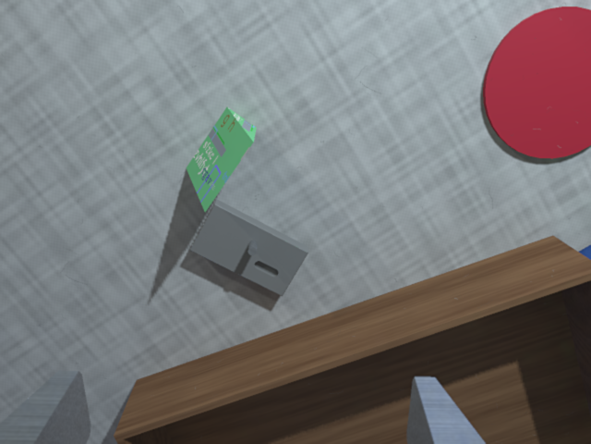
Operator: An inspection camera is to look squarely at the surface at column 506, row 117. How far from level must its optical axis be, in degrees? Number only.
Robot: 90
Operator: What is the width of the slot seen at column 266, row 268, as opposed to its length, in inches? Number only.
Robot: 0.2
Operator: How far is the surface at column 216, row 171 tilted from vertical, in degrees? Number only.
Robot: 21
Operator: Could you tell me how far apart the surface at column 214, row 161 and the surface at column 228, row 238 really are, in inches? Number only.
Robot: 2.2
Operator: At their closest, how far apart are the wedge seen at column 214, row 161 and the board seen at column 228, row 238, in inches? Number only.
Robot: 0.3
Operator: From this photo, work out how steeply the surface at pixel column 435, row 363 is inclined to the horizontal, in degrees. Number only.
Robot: 0
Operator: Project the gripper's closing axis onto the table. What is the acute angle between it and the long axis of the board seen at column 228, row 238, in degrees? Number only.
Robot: 29
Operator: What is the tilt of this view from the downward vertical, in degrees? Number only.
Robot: 17
